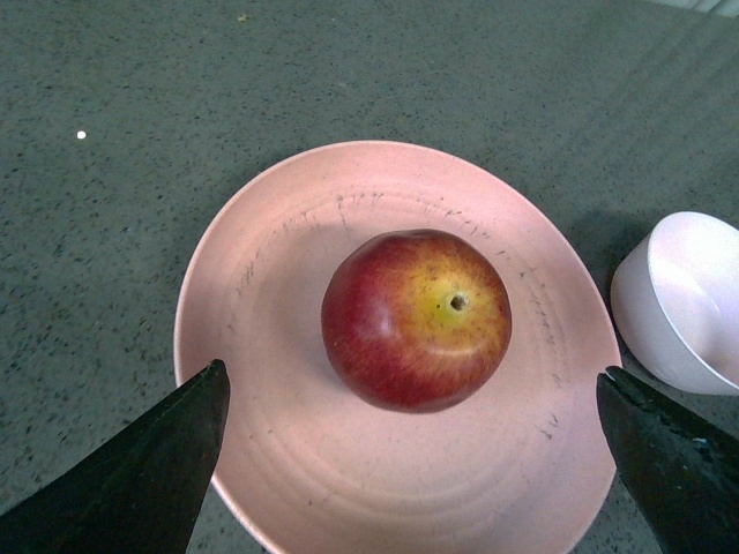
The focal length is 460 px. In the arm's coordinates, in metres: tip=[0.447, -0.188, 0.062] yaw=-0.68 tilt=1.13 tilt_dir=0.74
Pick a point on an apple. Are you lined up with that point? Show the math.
Apple: pixel (417, 306)
Where the gripper would land if lowered straight down: (301, 476)
Error right in the picture: about 0.024 m
Error up in the picture: about 0.049 m
Picture right, in the arm's axes = (cos(yaw), sin(yaw)) = (cos(-0.68), sin(-0.68)) = (0.778, -0.629)
Picture up, in the arm's axes = (-sin(yaw), cos(yaw)) = (0.629, 0.778)
Move = error right * picture right + error up * picture up = 0.024 * (0.778, -0.629) + 0.049 * (0.629, 0.778) = (0.049, 0.023) m
Target = tip + move = (0.447, -0.188) + (0.049, 0.023) = (0.496, -0.165) m
Length of the move = sqrt(0.049^2 + 0.023^2) = 0.054 m
Lined up (within 0.02 m)? 0.054 >= 0.02, so no
